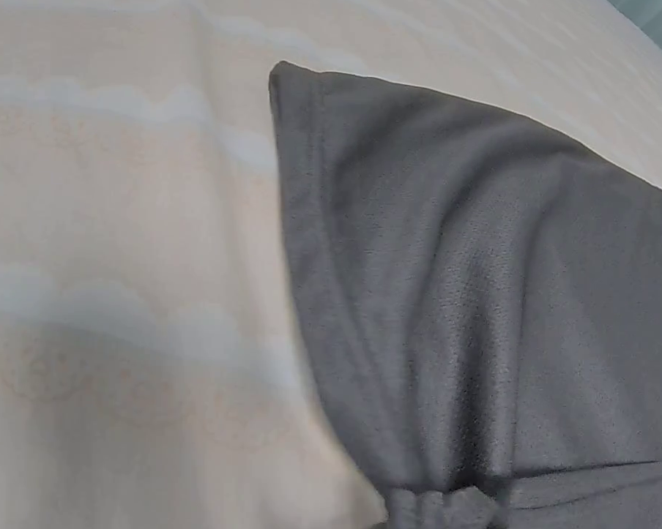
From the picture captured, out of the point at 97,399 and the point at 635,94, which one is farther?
the point at 635,94

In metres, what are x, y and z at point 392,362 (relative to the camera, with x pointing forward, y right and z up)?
(0.115, 0.018, -0.030)

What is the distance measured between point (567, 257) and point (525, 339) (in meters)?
0.061

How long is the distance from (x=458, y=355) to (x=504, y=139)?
12.4 centimetres

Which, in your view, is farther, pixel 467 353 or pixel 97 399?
pixel 467 353

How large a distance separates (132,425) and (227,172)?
0.086 m

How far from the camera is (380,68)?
0.647 feet

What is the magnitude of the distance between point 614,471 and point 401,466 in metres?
0.096

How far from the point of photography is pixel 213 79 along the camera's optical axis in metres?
0.159

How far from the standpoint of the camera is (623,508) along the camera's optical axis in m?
0.102

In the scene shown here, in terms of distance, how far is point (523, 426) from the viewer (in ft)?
0.363

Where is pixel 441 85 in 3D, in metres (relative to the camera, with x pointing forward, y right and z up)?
(0.207, 0.058, 0.105)

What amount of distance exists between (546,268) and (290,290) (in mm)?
111

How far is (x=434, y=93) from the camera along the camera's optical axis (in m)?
0.187

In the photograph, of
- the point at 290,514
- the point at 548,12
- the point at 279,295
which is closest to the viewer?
the point at 290,514

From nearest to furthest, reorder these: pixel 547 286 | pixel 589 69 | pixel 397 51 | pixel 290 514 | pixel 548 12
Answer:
1. pixel 290 514
2. pixel 547 286
3. pixel 397 51
4. pixel 589 69
5. pixel 548 12

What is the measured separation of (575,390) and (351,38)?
211 mm

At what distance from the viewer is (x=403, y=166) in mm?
157

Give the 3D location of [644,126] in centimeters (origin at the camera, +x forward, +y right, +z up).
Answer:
(33.0, 33.3, 17.4)

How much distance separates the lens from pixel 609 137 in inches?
10.51

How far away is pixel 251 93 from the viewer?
16.1cm

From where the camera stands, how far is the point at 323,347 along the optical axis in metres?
0.111

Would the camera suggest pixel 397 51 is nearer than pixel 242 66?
No
